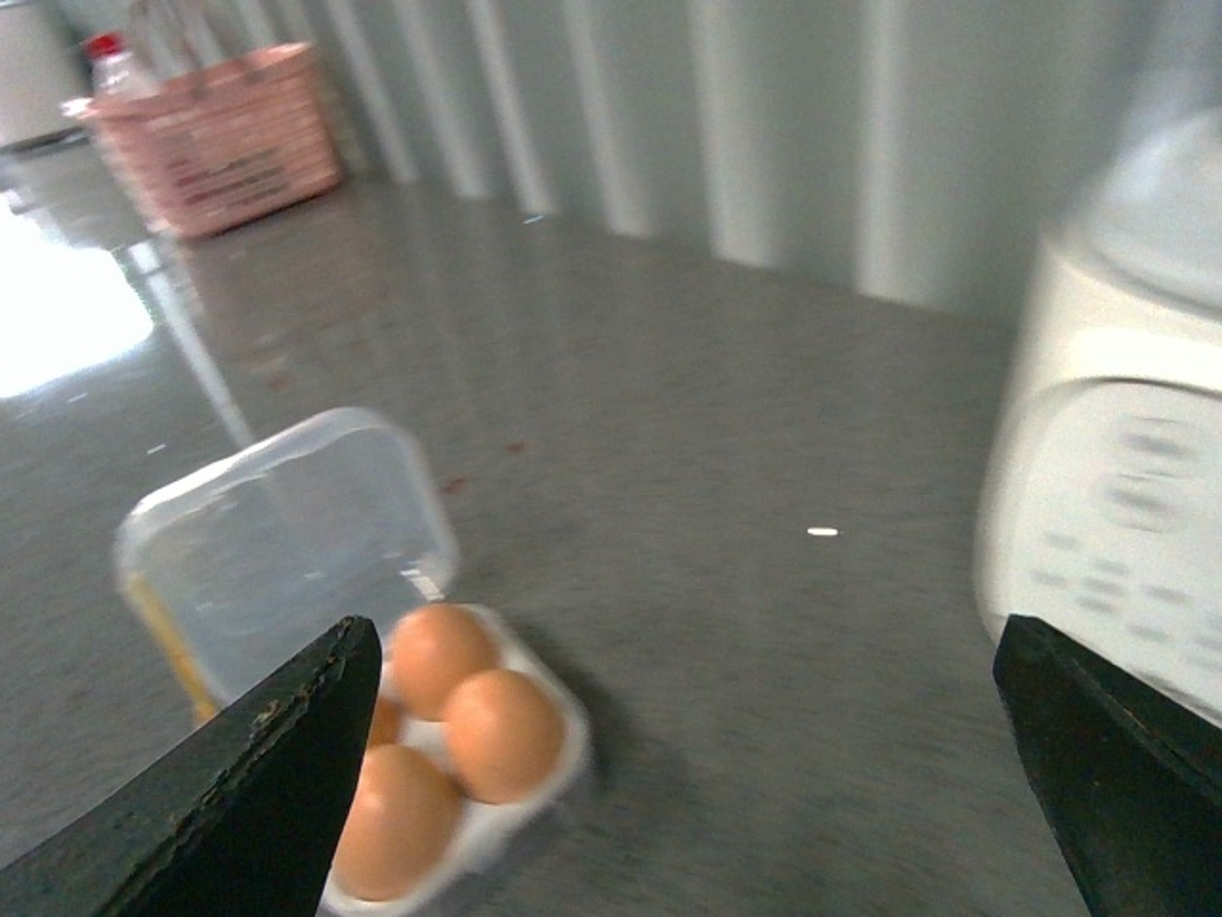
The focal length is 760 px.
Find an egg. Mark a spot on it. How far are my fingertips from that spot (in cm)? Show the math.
Where the fingertips would meet: pixel (672, 639), depth ≈ 10.0 cm
Egg: pixel (503, 726), depth ≈ 25.1 cm
Forward = object depth − fingertip depth = 25.1 − 10.0 = 15.1 cm
Right of the fingertips ≈ -4.4 cm
Down from the fingertips ≈ 6.3 cm
Total distance = √(forward² + right² + down²) = √(15.1² + (-4.4)² + 6.3²) = 16.9 cm
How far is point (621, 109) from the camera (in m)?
0.663
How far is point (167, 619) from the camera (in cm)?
24.8
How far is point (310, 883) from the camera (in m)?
0.086
